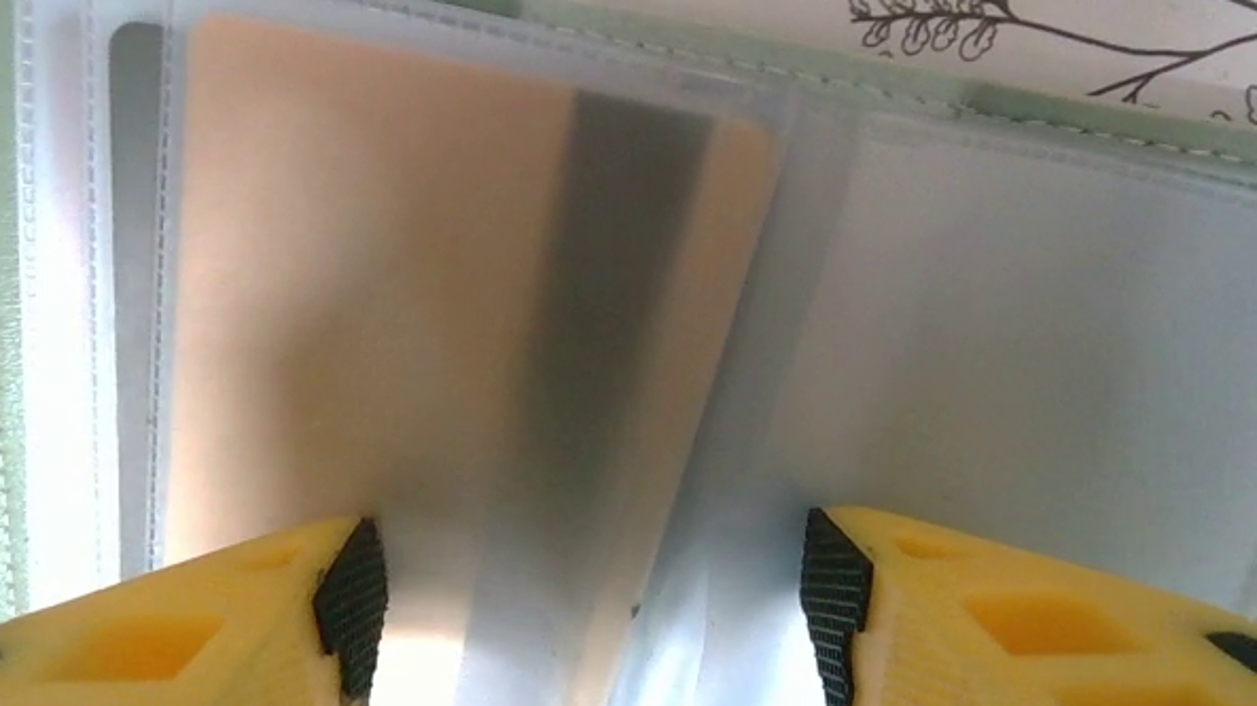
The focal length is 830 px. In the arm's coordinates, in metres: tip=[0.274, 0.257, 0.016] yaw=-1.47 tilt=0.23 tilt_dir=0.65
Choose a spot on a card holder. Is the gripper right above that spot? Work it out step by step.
Card holder: at (1005, 295)
Where the gripper would land: (596, 539)
Offset right in the image ≈ 0.042 m
Offset up in the image ≈ 0.030 m
Image right, in the arm's axes = (cos(yaw), sin(yaw)) = (cos(-1.47), sin(-1.47)) = (0.101, -0.995)
Image up, in the arm's axes = (-sin(yaw), cos(yaw)) = (0.995, 0.101)
Move = offset right × image right + offset up × image up = 0.042 × (0.101, -0.995) + 0.030 × (0.995, 0.101) = (0.034, -0.039) m
New position = tip + move = (0.274, 0.257) + (0.034, -0.039) = (0.308, 0.218) m
Distance to move = √(0.034² + (-0.039)²) = 0.052 m
Lined up (within 0.02 m)? 0.052 ≥ 0.02, so no
